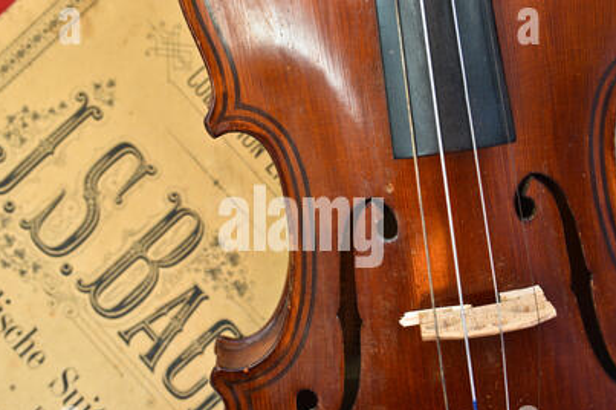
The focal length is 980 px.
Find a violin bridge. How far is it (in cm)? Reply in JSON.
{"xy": [485, 315], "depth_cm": 28.7}
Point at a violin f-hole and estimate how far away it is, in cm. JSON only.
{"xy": [349, 334], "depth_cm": 29.3}
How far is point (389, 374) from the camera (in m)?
0.292
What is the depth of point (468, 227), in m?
0.293
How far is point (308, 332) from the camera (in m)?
0.294
